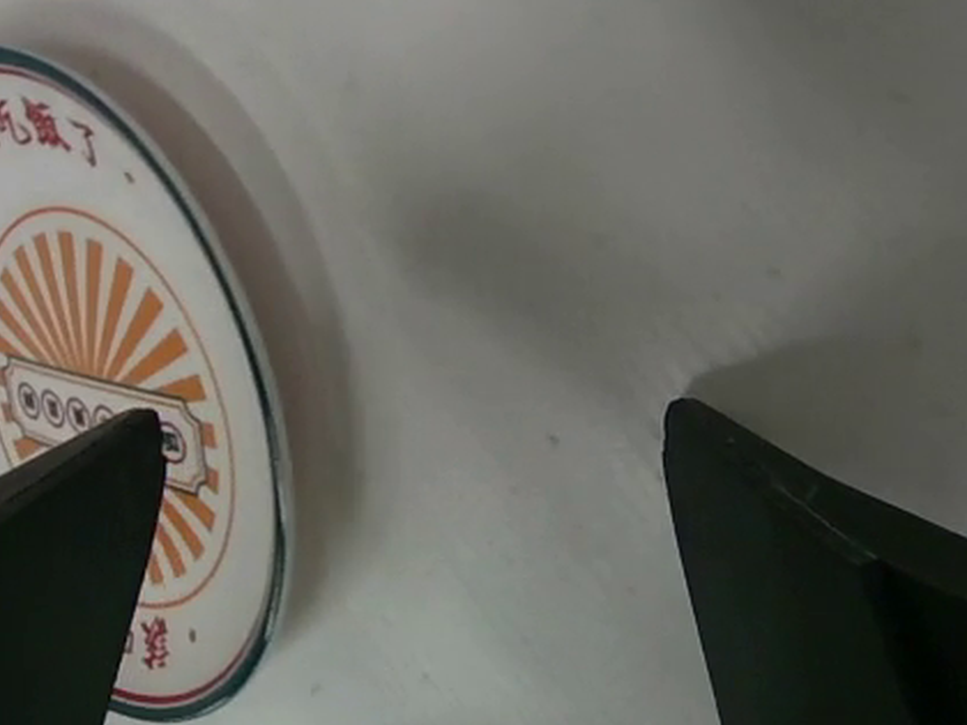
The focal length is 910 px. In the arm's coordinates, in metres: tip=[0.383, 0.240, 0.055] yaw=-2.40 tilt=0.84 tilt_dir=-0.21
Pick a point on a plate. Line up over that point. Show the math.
Plate: pixel (54, 291)
Spot straight below the gripper: (495, 383)
Offset right in the picture ≈ -0.135 m
Offset up in the picture ≈ 0.005 m
Picture right, in the arm's axes = (cos(yaw), sin(yaw)) = (cos(-2.40), sin(-2.40)) = (-0.737, -0.675)
Picture up, in the arm's axes = (-sin(yaw), cos(yaw)) = (0.675, -0.737)
Move = offset right · picture right + offset up · picture up = -0.135 · (-0.737, -0.675) + 0.005 · (0.675, -0.737) = (0.103, 0.087) m
Target = tip + move = (0.383, 0.240) + (0.103, 0.087) = (0.486, 0.327) m
Length of the move = √(0.103² + 0.087²) = 0.135 m
Lined up before moving (within 0.02 m)? 0.135 ≥ 0.02, so no
